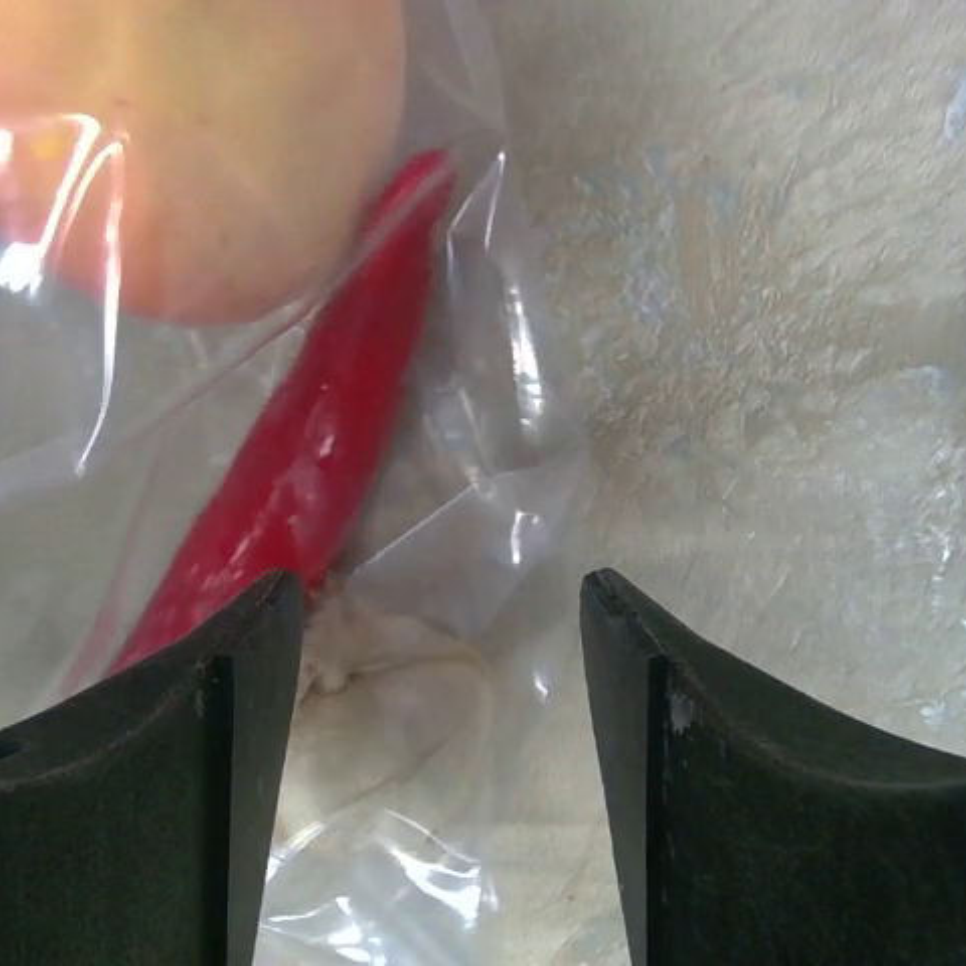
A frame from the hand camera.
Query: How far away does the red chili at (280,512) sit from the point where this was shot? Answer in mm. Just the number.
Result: 165
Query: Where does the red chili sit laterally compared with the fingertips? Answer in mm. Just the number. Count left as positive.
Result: 30
